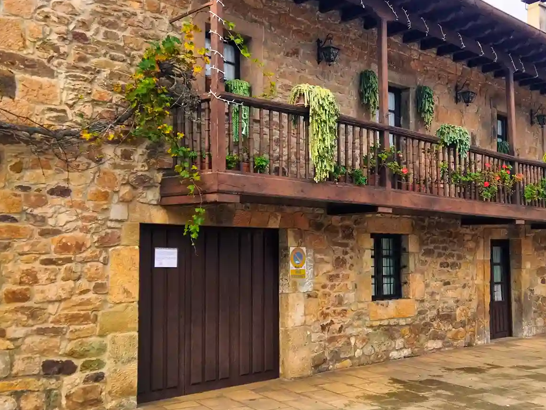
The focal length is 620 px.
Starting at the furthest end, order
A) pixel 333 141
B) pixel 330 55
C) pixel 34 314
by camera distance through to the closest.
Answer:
pixel 330 55, pixel 333 141, pixel 34 314

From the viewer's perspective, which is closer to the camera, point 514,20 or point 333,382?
point 333,382

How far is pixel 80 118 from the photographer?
6.27 metres

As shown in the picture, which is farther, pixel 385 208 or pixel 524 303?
pixel 524 303

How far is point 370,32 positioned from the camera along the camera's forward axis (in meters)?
9.18

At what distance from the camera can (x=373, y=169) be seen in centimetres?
780

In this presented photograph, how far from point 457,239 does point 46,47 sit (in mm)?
6943

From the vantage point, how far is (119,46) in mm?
6593

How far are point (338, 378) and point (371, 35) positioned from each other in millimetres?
4947

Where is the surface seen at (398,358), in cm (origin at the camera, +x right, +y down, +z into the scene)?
(186, 228, 904)

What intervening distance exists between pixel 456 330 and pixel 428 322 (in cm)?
78

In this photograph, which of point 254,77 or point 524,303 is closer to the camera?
point 254,77

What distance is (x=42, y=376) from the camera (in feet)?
19.2

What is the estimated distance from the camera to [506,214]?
9312mm

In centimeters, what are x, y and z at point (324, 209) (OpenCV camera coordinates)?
(69, 6, 815)

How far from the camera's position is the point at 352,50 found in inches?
351

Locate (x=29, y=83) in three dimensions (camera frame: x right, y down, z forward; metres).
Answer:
(-2.24, -1.12, 6.02)

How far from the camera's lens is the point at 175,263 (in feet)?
22.9

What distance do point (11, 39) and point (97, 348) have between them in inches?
118

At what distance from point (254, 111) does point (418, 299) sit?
4079 millimetres

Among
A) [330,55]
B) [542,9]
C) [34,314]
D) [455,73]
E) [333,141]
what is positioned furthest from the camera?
[542,9]

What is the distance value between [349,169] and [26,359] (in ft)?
13.1

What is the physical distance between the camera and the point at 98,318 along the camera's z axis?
623 centimetres
